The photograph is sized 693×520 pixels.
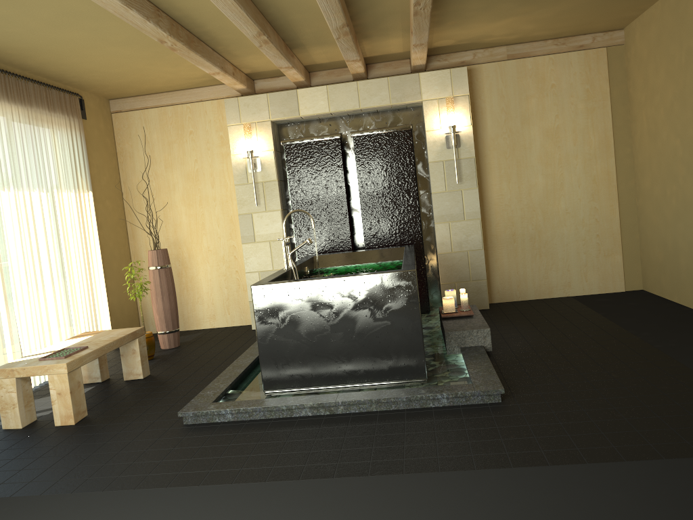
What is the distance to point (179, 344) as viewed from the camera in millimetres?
5980

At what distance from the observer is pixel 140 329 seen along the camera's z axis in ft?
15.8

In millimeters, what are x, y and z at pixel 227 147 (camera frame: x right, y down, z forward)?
(-1308, -1134, 6569)

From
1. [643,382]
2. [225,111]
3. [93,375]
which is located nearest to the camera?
[643,382]

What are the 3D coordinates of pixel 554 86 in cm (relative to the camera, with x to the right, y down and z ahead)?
(213, -169, 615)

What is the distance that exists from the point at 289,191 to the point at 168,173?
58.1 inches

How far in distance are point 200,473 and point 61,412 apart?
57.8 inches

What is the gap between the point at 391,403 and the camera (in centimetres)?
344

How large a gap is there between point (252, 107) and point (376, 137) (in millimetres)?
1322

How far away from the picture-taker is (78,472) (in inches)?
120

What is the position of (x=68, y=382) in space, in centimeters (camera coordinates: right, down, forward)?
(-176, 83, 379)

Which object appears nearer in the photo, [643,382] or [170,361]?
[643,382]

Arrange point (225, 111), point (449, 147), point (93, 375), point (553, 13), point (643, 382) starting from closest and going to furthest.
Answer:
1. point (643, 382)
2. point (93, 375)
3. point (553, 13)
4. point (449, 147)
5. point (225, 111)

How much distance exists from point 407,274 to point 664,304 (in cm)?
302

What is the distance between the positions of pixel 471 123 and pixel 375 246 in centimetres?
155

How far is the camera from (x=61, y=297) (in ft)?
17.5

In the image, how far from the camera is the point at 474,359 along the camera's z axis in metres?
4.00

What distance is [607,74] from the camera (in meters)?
6.09

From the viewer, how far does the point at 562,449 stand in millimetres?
2692

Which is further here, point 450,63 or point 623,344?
point 450,63

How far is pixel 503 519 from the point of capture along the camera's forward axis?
217 cm

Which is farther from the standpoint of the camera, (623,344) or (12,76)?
(12,76)

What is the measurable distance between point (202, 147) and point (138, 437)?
3.87m
